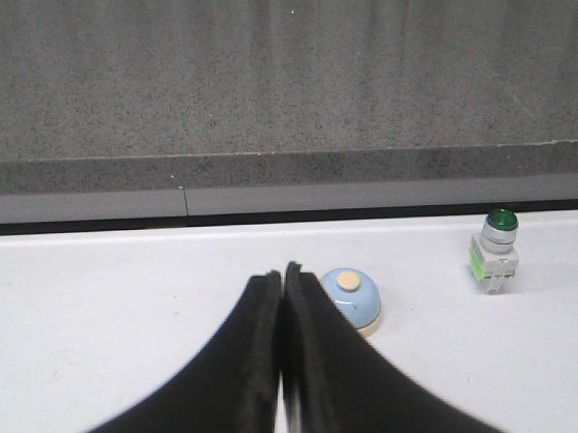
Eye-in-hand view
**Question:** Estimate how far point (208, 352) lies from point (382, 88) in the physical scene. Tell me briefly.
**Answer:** Roughly 55.3 centimetres.

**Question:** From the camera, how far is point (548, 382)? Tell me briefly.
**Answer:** About 40.8 centimetres from the camera.

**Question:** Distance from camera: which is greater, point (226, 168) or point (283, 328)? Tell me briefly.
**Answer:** It's point (226, 168).

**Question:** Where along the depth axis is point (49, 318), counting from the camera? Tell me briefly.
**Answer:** 45.8 centimetres or so.

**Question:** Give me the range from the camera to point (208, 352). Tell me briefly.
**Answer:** 8.4 centimetres, roughly.

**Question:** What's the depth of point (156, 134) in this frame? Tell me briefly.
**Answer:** I'd estimate 51.6 centimetres.

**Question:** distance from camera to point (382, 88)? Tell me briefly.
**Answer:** About 59.5 centimetres.

